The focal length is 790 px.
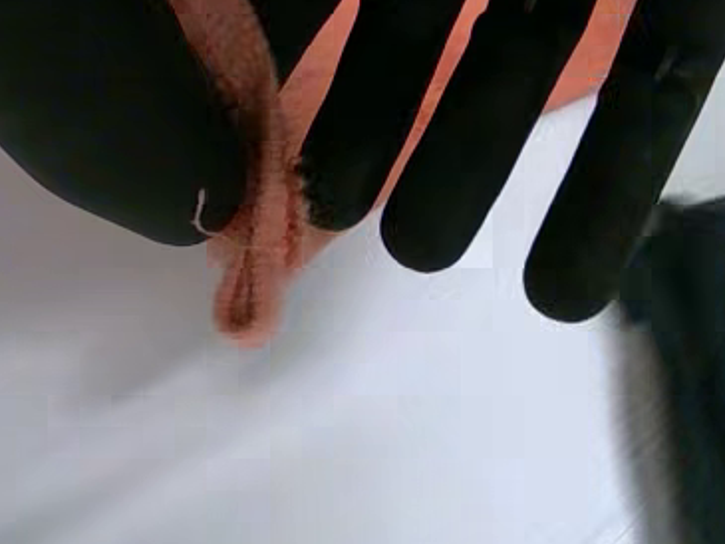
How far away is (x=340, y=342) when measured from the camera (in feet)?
0.862

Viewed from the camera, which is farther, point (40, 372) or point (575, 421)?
point (575, 421)

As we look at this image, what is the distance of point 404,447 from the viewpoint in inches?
10.86

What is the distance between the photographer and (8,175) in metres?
0.208

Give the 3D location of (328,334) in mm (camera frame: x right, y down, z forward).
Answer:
(-11, 21, 260)

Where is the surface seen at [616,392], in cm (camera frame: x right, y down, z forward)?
(10.6, 5.1, 33.1)

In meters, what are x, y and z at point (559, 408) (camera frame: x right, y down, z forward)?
(0.078, 0.054, 0.314)

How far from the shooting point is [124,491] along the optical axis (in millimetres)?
225

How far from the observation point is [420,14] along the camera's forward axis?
0.134 metres

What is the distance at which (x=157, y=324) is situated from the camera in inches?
9.04

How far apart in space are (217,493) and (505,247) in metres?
0.142

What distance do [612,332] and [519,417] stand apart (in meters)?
0.060

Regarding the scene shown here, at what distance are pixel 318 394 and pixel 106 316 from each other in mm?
75

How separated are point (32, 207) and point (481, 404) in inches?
6.76

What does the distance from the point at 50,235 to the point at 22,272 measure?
1.3 cm

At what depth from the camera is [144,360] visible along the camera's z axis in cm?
22.8

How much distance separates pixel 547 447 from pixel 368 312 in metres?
0.100

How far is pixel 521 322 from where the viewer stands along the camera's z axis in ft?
1.003

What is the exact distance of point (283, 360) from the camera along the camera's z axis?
0.825 ft

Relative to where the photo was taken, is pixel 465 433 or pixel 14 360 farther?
pixel 465 433
